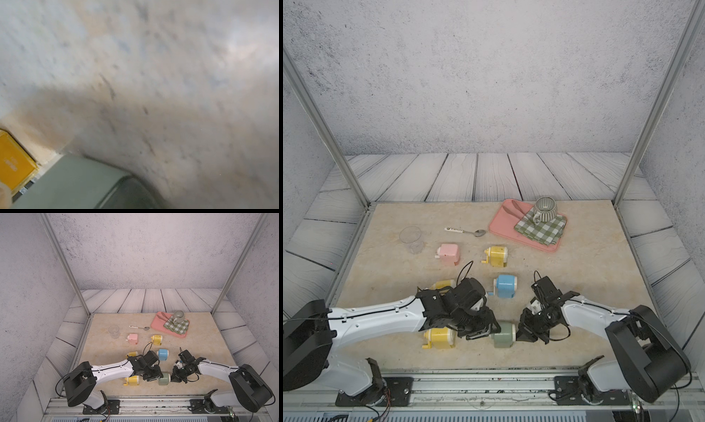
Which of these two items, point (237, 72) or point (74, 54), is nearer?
point (237, 72)

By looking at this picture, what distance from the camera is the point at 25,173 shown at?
239 mm

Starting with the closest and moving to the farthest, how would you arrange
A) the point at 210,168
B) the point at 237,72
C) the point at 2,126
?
the point at 237,72 → the point at 210,168 → the point at 2,126

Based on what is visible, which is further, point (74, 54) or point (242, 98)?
point (74, 54)

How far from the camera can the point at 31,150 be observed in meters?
0.224

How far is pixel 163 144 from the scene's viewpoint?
68mm

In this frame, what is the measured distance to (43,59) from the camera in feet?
0.260

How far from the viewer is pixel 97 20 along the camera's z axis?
0.050 metres

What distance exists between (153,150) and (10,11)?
5.3cm

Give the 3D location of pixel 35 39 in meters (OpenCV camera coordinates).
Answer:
(-0.028, -0.016, 0.073)

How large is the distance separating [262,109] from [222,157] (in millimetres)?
17

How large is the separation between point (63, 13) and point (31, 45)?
0.027m

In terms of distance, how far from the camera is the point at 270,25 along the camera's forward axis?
0.033m

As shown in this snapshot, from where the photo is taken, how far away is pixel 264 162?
1.83 inches

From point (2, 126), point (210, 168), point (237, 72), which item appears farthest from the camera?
point (2, 126)

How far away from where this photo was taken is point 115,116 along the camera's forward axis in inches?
2.99

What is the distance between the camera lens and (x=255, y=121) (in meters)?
0.042

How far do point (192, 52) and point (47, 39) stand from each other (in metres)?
0.042

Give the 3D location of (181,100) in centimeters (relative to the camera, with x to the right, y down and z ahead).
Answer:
(0.9, -0.1, 5.1)

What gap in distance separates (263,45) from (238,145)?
21 mm

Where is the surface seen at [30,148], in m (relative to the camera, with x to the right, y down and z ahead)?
(-0.091, 0.036, 0.224)
